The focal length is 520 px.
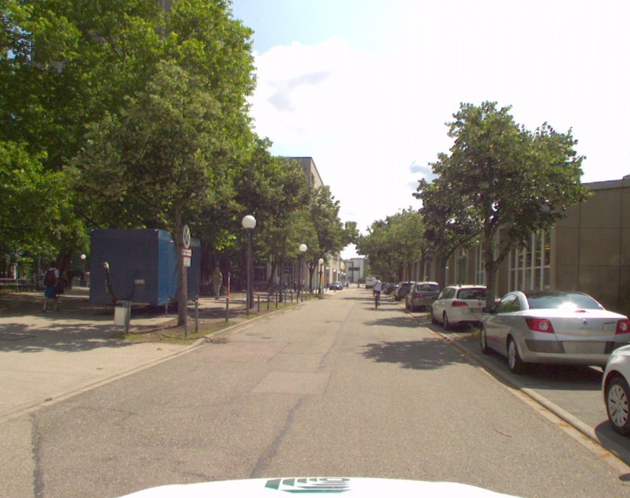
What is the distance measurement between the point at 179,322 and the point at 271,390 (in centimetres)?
1005

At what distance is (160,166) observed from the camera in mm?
14988

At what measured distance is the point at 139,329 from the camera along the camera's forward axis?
47.7 feet

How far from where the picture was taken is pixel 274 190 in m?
21.5

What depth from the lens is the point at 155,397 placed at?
6.84 meters

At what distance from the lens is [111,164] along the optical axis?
13388mm

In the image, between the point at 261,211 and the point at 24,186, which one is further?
the point at 261,211

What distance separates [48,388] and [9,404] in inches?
36.6

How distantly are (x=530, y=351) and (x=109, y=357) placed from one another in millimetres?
7837

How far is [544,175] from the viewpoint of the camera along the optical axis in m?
13.0

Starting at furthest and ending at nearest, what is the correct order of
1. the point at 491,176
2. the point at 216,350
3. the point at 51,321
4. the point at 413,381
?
the point at 51,321 → the point at 491,176 → the point at 216,350 → the point at 413,381

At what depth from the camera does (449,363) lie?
33.1 ft

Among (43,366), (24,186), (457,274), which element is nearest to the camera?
(43,366)

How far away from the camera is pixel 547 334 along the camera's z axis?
26.5ft

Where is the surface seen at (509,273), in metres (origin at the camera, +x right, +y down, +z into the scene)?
(9.27, 1.21, 25.21)

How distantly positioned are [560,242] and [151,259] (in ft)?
45.4

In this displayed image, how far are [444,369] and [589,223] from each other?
11132 mm

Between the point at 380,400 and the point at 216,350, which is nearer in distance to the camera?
the point at 380,400

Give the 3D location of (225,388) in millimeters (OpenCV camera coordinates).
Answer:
(-1321, 2022, 7474)

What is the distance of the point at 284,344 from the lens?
1307cm

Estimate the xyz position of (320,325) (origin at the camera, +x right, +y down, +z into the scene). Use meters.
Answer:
(0.17, 2.73, 18.48)

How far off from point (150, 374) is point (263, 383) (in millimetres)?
2018

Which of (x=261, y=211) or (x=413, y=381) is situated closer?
(x=413, y=381)
